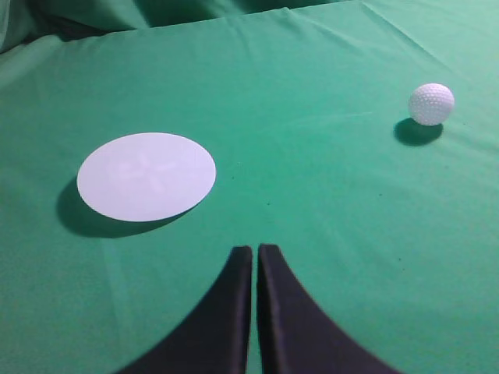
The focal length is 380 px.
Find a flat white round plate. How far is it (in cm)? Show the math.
Position in the image: (146, 176)
Opposite edges: (77, 177), (215, 177)
Span in the image = 215 − 77 = 138 px
Physical span ≈ 11.8 cm
Distance = focal length × physical span / span in the image = 380 × 11.8 / 138 = 32.5 cm
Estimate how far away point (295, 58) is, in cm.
52.3
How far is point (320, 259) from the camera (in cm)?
26.8
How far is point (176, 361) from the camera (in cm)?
6.2
